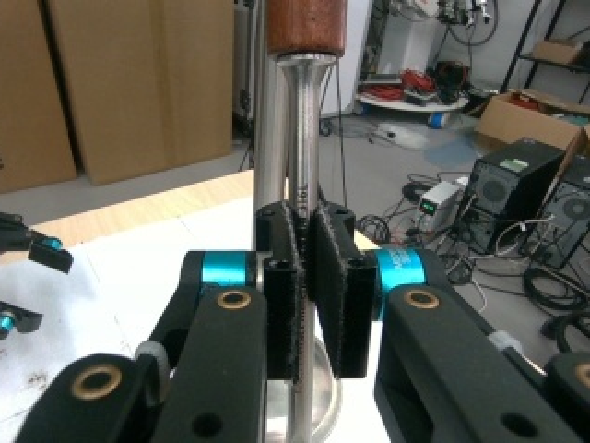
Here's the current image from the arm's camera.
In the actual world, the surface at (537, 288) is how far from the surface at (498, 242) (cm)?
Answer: 20.9 centimetres
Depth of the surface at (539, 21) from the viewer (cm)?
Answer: 285.1 centimetres
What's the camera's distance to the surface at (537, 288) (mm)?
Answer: 1531 millimetres
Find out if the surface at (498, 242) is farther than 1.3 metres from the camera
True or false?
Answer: true
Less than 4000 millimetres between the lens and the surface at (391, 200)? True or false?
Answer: true
